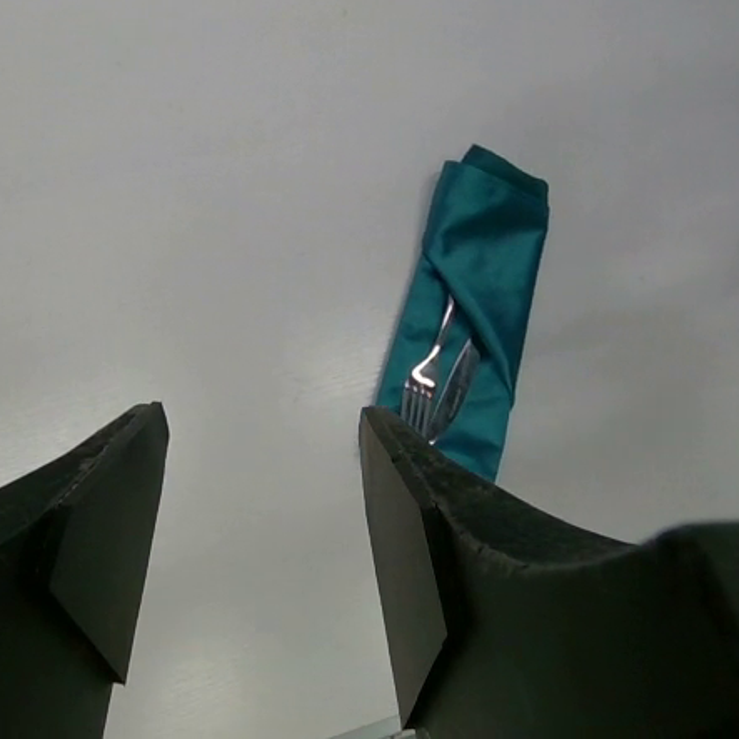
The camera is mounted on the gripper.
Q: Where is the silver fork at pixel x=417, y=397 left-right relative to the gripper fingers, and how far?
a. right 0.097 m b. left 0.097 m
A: a. right 0.097 m
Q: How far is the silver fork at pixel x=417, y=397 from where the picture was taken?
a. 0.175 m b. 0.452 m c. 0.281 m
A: b. 0.452 m
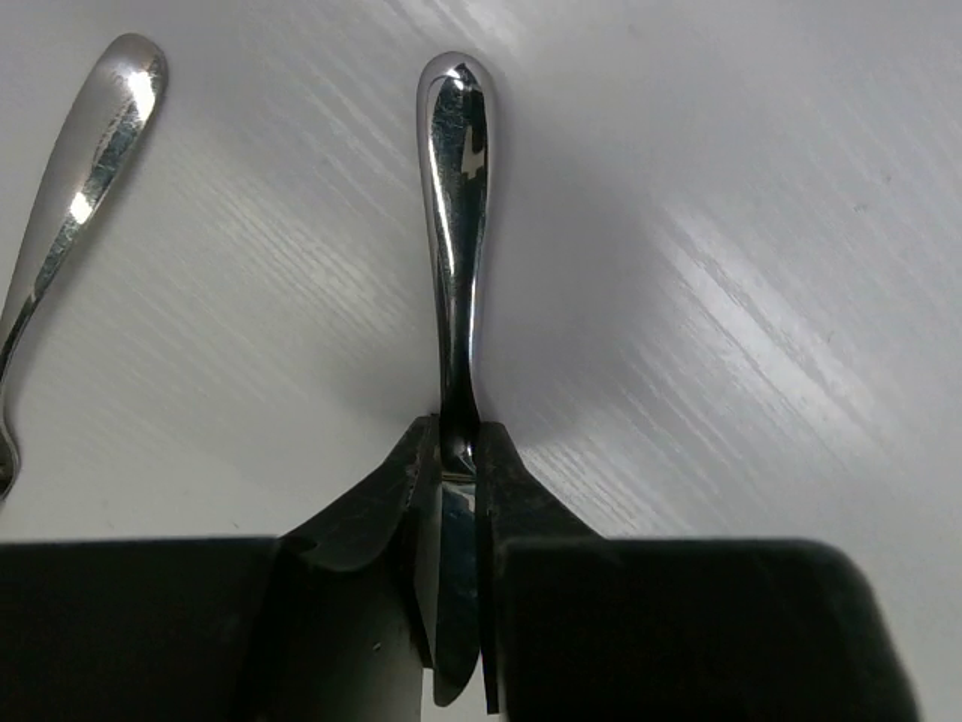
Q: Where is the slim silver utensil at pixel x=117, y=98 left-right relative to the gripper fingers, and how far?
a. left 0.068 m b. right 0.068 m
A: a. left 0.068 m
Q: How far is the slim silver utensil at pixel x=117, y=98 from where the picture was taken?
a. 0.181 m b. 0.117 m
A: b. 0.117 m
